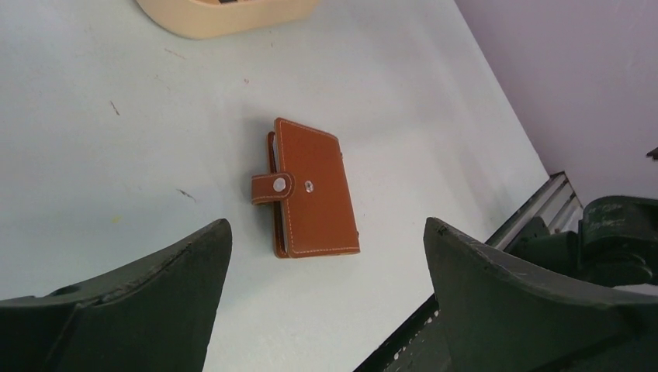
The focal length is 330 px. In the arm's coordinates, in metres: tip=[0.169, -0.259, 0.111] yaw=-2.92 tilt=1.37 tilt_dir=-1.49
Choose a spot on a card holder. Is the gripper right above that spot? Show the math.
Card holder: pixel (305, 189)
Where the gripper would land: (239, 268)
Gap right in the picture ~ 0.034 m
Gap up in the picture ~ 0.058 m
Picture right, in the arm's axes = (cos(yaw), sin(yaw)) = (cos(-2.92), sin(-2.92)) = (-0.976, -0.220)
Picture up, in the arm's axes = (-sin(yaw), cos(yaw)) = (0.220, -0.976)
Move = gap right * picture right + gap up * picture up = 0.034 * (-0.976, -0.220) + 0.058 * (0.220, -0.976) = (-0.020, -0.064) m
Target = tip + move = (0.169, -0.259) + (-0.020, -0.064) = (0.149, -0.323) m
Length of the move = sqrt((-0.020)**2 + (-0.064)**2) = 0.067 m
Lined up (within 0.02 m)? 0.067 >= 0.02, so no
